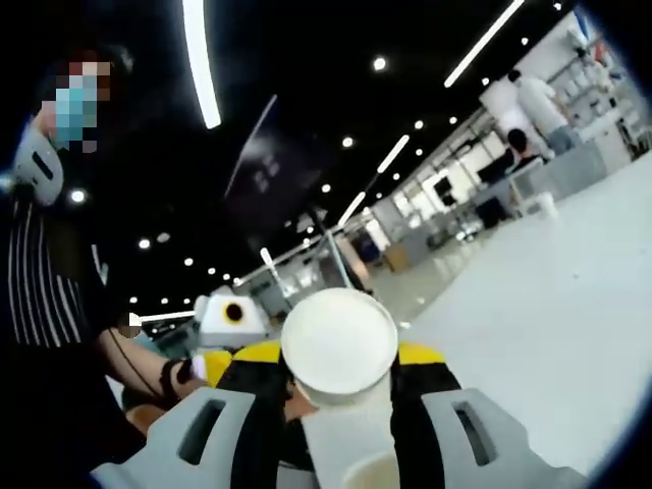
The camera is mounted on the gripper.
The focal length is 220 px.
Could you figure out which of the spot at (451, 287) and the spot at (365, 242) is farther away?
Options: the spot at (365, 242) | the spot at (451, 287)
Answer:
the spot at (365, 242)
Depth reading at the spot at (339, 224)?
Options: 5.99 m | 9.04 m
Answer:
5.99 m
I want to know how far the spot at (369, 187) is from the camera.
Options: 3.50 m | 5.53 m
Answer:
5.53 m
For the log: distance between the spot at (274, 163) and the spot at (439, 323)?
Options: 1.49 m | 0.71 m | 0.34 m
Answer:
0.71 m
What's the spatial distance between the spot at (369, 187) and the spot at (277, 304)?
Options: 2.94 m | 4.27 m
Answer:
4.27 m
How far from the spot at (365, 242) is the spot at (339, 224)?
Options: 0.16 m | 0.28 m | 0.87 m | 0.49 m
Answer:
0.87 m
